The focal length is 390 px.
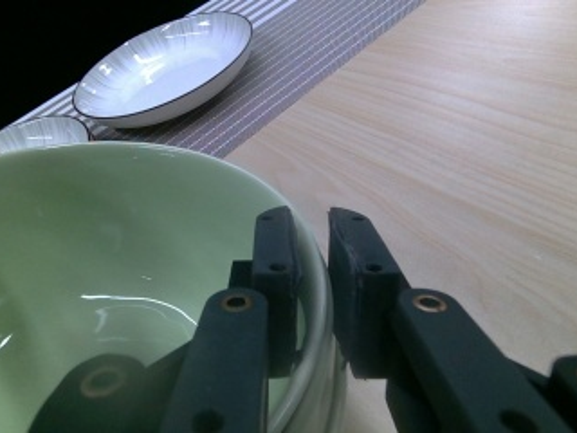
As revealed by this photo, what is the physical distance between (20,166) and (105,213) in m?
0.036

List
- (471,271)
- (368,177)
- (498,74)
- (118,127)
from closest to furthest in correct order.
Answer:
1. (471,271)
2. (368,177)
3. (498,74)
4. (118,127)

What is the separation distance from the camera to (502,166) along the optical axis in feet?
0.721

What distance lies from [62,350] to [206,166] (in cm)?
11.1

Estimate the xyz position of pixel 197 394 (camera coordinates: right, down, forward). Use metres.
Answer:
(-0.011, 0.022, 0.049)

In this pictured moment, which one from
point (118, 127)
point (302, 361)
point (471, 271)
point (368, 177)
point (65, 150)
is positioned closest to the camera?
point (302, 361)

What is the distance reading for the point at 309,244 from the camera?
100 millimetres

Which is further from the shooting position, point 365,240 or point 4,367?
point 4,367

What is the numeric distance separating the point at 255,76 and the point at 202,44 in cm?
10.3

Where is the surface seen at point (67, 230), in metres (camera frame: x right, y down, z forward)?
(-0.097, 0.006, 0.167)

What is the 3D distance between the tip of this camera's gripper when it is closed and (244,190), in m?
0.035

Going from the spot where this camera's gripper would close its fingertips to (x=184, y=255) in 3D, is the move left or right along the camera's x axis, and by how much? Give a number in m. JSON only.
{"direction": "left", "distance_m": 0.050}

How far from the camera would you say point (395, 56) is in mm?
320

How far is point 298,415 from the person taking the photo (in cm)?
6.9

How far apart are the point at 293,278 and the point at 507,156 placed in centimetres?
19.7

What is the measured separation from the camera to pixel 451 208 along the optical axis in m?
0.210

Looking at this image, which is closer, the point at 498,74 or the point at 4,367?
the point at 4,367

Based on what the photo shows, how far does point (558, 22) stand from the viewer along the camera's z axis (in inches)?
11.57

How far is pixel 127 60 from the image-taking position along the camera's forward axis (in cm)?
41.9

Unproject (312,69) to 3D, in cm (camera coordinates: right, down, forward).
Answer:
(2.1, -12.8, 34.2)

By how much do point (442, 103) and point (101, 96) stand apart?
31.8 cm

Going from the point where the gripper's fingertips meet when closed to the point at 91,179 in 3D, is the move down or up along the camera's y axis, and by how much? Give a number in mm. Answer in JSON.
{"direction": "up", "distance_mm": 22}

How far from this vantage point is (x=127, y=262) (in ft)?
0.575

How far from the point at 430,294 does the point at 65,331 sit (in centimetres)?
16.8

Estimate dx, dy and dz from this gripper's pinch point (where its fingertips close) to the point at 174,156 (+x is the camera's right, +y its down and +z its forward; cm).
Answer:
(-4.9, -2.9, 3.6)

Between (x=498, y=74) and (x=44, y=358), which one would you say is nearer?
(x=44, y=358)

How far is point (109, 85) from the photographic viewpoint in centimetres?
40.0
